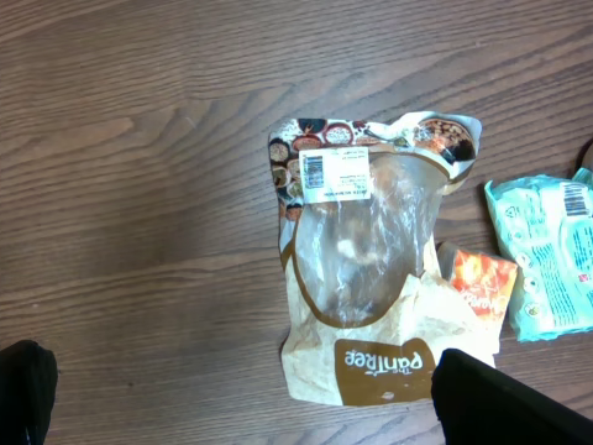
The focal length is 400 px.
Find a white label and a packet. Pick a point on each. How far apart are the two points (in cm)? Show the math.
White label: at (335, 167), depth: about 28.6 cm
Packet: at (541, 205), depth: about 29.7 cm
Offset across the image: about 16.0 cm
Depth offset = 29.7 - 28.6 = 1.1 cm
Straight-line distance = sqrt(offset across the image^2 + depth offset^2) = sqrt(16.0^2 + 1.1^2) = 16.0 cm
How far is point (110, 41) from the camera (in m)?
0.318
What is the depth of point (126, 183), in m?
0.325
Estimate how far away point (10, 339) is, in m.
0.339
